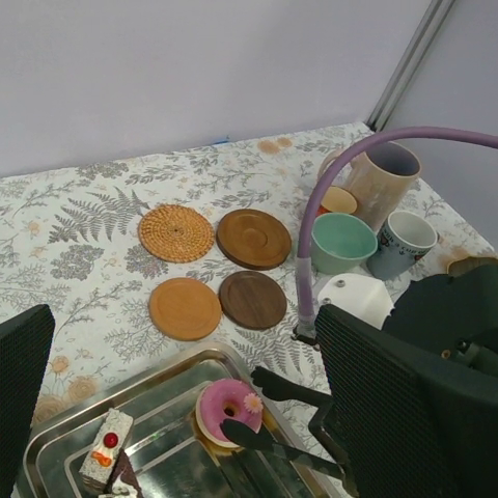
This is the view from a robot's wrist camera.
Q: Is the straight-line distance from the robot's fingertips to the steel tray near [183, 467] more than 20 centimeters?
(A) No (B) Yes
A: B
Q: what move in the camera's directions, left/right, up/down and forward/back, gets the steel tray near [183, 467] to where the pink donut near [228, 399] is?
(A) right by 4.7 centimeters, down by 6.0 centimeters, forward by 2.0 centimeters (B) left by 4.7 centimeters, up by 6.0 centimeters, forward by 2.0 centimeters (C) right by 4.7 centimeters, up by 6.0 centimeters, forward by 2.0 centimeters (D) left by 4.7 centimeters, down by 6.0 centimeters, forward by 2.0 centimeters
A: C
